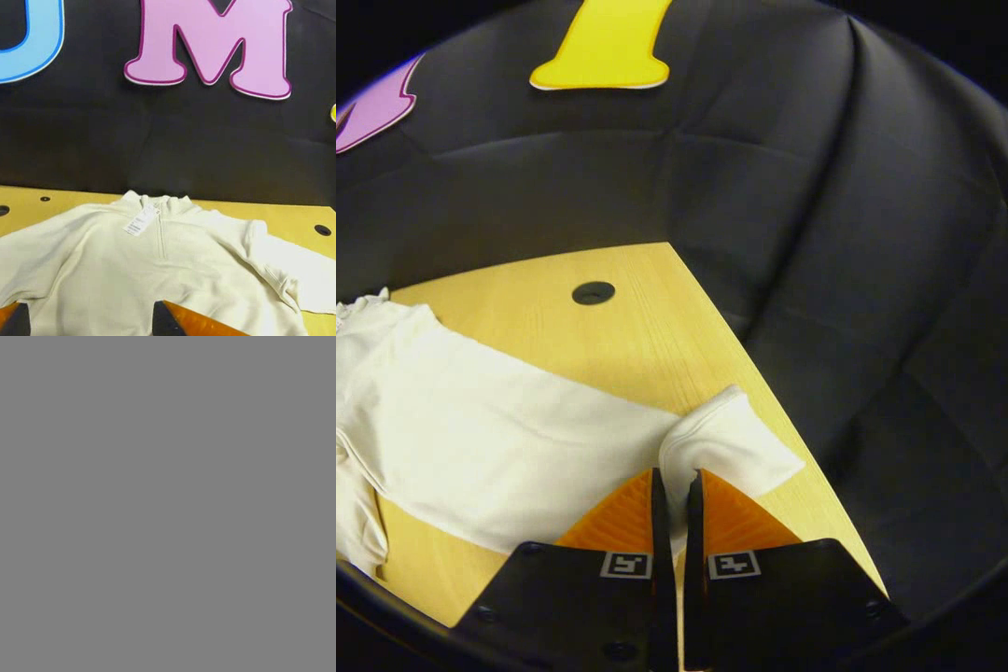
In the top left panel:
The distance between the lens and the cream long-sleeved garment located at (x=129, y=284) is 35.5 centimetres.
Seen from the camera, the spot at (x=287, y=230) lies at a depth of 55.1 centimetres.
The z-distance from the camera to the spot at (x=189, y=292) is 35.6 centimetres.
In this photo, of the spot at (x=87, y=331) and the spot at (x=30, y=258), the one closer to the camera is the spot at (x=87, y=331).
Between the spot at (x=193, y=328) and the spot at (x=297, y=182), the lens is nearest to the spot at (x=193, y=328).
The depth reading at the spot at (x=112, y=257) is 40.6 centimetres.
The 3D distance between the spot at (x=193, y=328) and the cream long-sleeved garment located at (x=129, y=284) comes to 27.6 centimetres.
